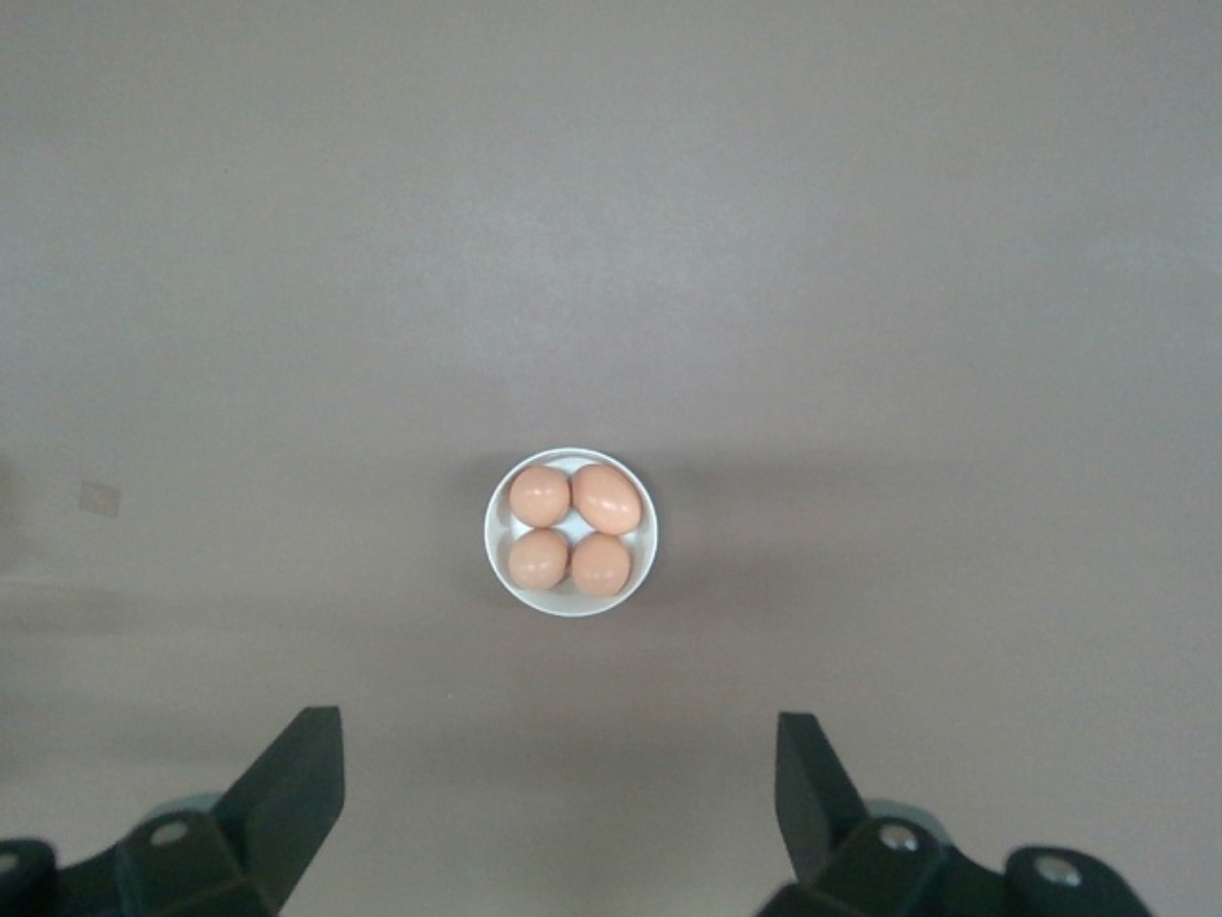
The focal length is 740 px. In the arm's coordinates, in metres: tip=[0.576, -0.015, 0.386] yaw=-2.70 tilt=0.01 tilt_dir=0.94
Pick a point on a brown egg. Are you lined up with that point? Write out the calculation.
Brown egg: at (604, 495)
Where the gripper would land: (600, 486)
Error right in the picture ~ 0.003 m
Error up in the picture ~ -0.006 m
Picture right, in the arm's axes = (cos(yaw), sin(yaw)) = (cos(-2.70), sin(-2.70)) = (-0.904, -0.427)
Picture up, in the arm's axes = (-sin(yaw), cos(yaw)) = (0.427, -0.904)
Move = error right * picture right + error up * picture up = 0.003 * (-0.904, -0.427) + (-0.006) * (0.427, -0.904) = (-0.005, 0.004) m
Target = tip + move = (0.576, -0.015) + (-0.005, 0.004) = (0.571, -0.011) m
Length of the move = sqrt((-0.005)**2 + 0.004**2) = 0.006 m
Lined up (within 0.02 m)? 0.006 < 0.02, so yes
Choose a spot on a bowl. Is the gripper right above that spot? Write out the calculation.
Bowl: at (562, 600)
Where the gripper would land: (600, 486)
Error right in the picture ~ -0.028 m
Error up in the picture ~ -0.081 m
Picture right, in the arm's axes = (cos(yaw), sin(yaw)) = (cos(-2.70), sin(-2.70)) = (-0.904, -0.427)
Picture up, in the arm's axes = (-sin(yaw), cos(yaw)) = (0.427, -0.904)
Move = error right * picture right + error up * picture up = -0.028 * (-0.904, -0.427) + (-0.081) * (0.427, -0.904) = (-0.009, 0.085) m
Target = tip + move = (0.576, -0.015) + (-0.009, 0.085) = (0.567, 0.070) m
Length of the move = sqrt((-0.009)**2 + 0.085**2) = 0.085 m
Lined up (within 0.02 m)? 0.085 >= 0.02, so no
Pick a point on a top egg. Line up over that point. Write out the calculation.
Top egg: at (541, 488)
Where the gripper would land: (600, 486)
Error right in the picture ~ -0.039 m
Error up in the picture ~ 0.001 m
Picture right, in the arm's axes = (cos(yaw), sin(yaw)) = (cos(-2.70), sin(-2.70)) = (-0.904, -0.427)
Picture up, in the arm's axes = (-sin(yaw), cos(yaw)) = (0.427, -0.904)
Move = error right * picture right + error up * picture up = -0.039 * (-0.904, -0.427) + 0.001 * (0.427, -0.904) = (0.036, 0.016) m
Target = tip + move = (0.576, -0.015) + (0.036, 0.016) = (0.612, 0.001) m
Length of the move = sqrt(0.036**2 + 0.016**2) = 0.039 m
Already lined up (within 0.02 m)? 0.039 >= 0.02, so no
